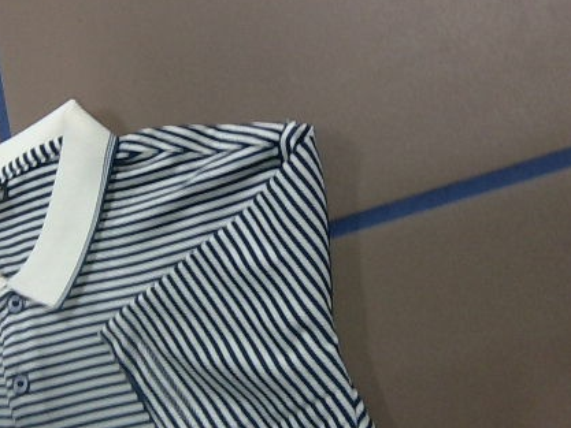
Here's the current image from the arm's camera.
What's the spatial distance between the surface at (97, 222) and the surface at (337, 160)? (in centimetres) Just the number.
15.1
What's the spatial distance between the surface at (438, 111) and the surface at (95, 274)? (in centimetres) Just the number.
22.1
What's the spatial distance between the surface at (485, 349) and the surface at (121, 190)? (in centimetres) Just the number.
22.6
